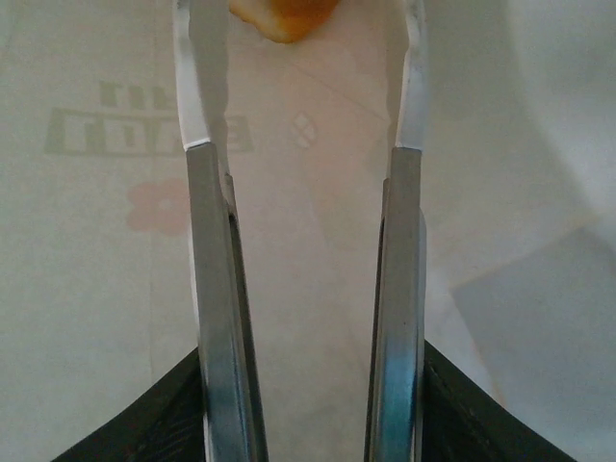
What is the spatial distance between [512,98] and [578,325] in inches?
3.69

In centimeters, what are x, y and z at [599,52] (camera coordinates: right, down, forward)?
(10.3, -6.2, 13.2)

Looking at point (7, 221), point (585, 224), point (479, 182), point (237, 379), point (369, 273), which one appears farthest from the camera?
point (7, 221)

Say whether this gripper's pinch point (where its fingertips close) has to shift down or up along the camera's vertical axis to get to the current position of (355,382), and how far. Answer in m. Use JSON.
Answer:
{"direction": "down", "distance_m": 0.057}

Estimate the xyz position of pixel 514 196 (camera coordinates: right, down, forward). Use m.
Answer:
(0.085, -0.013, 0.155)

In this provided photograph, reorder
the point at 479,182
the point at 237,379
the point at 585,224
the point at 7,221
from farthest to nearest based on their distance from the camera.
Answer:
the point at 7,221
the point at 479,182
the point at 585,224
the point at 237,379

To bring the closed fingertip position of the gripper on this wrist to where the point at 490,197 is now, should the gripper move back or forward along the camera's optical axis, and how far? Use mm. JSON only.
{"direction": "forward", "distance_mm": 65}

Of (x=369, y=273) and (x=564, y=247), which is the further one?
(x=369, y=273)

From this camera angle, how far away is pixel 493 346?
16.8 centimetres

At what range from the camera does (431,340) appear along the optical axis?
0.612ft

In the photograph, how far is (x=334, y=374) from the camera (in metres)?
0.230

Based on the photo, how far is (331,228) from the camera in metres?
0.216

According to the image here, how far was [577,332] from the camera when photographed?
0.147 meters

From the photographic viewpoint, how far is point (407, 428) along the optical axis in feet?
0.242

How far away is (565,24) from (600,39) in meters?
0.013

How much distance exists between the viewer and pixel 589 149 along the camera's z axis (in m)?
0.137

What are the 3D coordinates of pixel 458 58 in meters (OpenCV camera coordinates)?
(0.065, -0.073, 0.161)

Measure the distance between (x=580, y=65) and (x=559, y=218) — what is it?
56 millimetres

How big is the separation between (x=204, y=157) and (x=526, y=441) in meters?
0.086

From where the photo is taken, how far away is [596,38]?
5.19 inches

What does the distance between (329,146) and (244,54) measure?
0.090 m

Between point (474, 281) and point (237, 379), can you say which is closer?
point (237, 379)

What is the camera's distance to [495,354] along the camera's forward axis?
168mm

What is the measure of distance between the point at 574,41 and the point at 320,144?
4.74 inches

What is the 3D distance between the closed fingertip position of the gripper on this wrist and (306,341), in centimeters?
15.0

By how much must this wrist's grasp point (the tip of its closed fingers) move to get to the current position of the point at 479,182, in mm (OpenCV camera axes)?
(73, -53, 67)

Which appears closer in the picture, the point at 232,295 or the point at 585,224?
the point at 232,295
